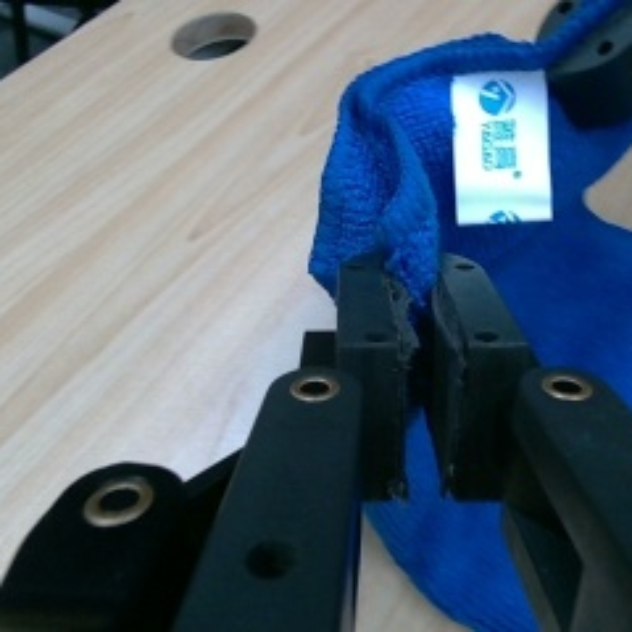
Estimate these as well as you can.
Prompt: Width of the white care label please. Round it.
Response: 2 centimetres

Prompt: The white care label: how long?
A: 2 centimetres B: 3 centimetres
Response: B

